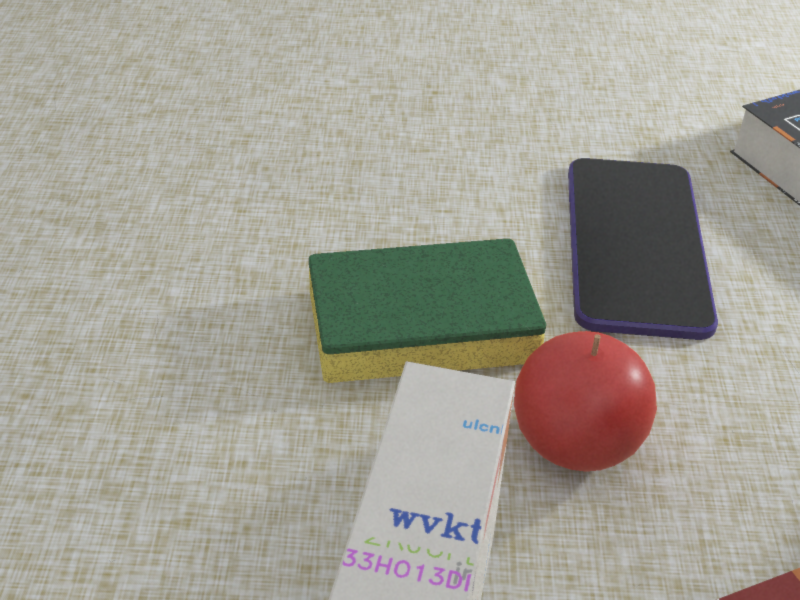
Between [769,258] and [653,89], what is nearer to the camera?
[769,258]

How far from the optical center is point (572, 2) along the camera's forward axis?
2.720 feet

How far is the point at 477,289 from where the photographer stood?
20.98 inches

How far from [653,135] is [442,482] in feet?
1.323

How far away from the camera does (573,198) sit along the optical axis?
2.044 ft

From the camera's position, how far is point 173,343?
53.5 centimetres

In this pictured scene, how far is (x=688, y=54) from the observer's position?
772 millimetres

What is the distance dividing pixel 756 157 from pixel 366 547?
0.431m

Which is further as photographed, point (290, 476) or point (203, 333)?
point (203, 333)

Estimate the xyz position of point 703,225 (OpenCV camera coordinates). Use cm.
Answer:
(17.4, -4.3, 62.0)

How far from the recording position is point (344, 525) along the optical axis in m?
0.456

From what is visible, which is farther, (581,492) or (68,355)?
(68,355)

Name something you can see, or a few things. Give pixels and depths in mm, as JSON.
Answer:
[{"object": "sponge", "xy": [423, 309], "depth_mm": 521}]

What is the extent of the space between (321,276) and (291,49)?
281mm

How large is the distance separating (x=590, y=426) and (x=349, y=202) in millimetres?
238

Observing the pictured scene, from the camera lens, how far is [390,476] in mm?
354

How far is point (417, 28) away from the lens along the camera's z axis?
0.790 m

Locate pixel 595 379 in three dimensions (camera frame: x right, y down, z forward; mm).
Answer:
(81, 33, 447)
